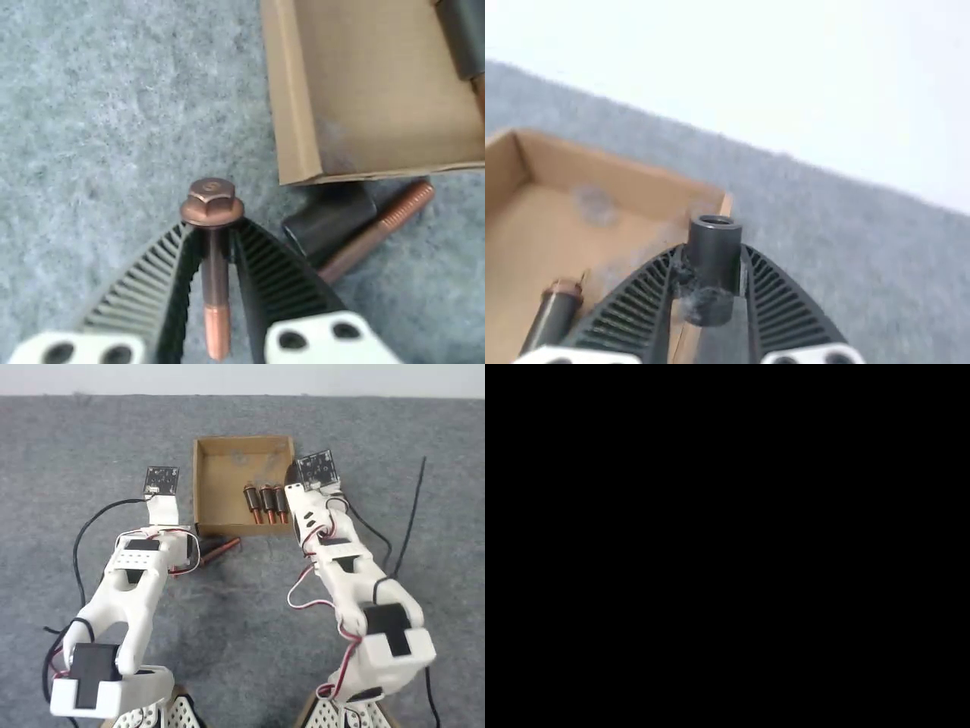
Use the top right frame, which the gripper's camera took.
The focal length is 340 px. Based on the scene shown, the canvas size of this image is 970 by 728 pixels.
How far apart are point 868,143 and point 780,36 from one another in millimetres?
136

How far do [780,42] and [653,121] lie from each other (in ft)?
0.51

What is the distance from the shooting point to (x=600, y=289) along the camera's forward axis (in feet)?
0.71

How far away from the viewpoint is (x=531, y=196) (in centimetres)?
25.7

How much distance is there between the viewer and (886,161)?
348 millimetres

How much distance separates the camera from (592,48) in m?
0.33

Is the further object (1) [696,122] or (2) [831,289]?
(1) [696,122]

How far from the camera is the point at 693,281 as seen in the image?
0.12 metres

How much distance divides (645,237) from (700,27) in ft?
0.59

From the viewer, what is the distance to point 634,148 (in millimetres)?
332

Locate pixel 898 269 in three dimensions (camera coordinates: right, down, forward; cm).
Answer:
(14.3, 7.4, 28.4)

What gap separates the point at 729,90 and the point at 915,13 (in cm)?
16.0

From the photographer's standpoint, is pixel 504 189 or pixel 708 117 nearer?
pixel 504 189

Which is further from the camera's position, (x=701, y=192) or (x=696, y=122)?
(x=696, y=122)

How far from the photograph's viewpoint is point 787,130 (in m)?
0.34

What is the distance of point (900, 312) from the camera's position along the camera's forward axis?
255 mm

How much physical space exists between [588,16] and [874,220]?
0.32 m

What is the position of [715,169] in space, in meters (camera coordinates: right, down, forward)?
(-0.009, -0.010, 0.332)

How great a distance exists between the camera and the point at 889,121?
1.046 ft

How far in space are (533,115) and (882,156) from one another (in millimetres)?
349

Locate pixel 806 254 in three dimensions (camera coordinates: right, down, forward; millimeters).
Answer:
(65, 59, 274)
